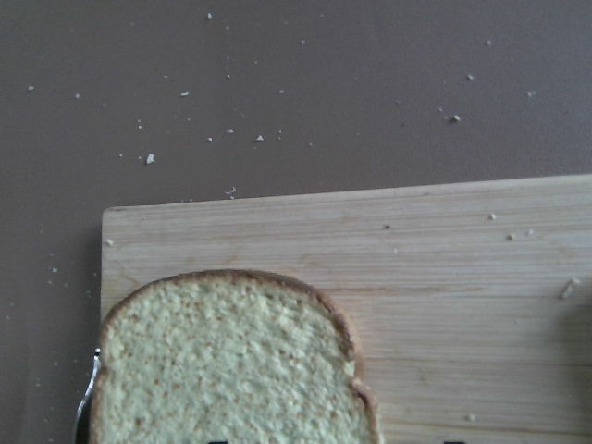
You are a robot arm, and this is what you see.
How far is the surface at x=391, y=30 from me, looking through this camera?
0.192 metres
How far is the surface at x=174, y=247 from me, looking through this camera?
0.188 metres
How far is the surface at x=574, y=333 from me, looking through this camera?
0.146 metres
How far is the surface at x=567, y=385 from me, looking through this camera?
0.145 metres
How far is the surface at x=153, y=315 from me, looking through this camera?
0.166 metres
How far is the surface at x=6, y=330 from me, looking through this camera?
0.228 metres
